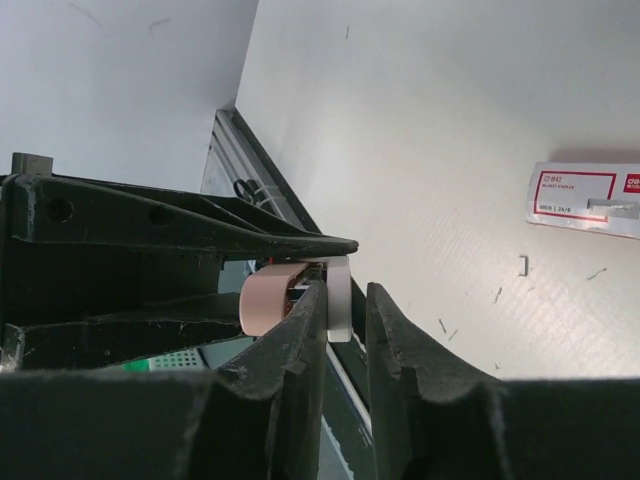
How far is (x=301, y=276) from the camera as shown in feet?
0.544

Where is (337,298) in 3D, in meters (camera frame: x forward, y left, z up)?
(0.148, -0.006, -0.020)

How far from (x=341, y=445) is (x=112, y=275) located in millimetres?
362

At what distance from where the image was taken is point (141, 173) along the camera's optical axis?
0.807m

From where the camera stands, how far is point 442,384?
6.6 centimetres

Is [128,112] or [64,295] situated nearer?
[64,295]

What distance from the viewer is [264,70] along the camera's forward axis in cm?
62.0

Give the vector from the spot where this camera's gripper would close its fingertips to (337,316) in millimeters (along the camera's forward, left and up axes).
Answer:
(-1, 3, -9)

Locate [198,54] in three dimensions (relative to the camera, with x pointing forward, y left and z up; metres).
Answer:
(0.714, 0.197, 0.302)

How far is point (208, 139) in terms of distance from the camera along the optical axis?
2.687ft

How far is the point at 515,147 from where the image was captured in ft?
0.911

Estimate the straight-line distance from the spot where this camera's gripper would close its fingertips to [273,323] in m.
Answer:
0.028

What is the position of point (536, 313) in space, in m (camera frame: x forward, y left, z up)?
(0.267, -0.140, -0.048)

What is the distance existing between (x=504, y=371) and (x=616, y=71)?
19.9 cm

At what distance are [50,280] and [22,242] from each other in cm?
1.7

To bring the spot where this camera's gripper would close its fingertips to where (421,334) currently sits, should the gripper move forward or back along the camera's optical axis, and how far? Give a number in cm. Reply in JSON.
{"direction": "back", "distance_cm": 5.4}

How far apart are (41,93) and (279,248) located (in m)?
0.664

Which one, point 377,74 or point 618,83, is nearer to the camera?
point 618,83

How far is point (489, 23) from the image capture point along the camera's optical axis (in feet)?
0.963

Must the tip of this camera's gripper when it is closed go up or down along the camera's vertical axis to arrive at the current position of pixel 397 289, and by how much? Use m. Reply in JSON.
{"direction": "down", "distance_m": 0.027}

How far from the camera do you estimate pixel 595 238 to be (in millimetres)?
235

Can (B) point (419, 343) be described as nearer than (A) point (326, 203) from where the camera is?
Yes

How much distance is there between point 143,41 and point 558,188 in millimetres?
652

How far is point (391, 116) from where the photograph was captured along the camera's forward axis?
38.6 centimetres

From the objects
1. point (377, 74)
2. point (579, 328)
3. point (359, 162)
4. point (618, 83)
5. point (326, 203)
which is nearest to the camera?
point (618, 83)

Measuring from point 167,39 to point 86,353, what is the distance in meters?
0.648

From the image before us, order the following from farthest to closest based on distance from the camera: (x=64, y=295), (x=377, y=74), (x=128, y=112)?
(x=128, y=112) → (x=377, y=74) → (x=64, y=295)
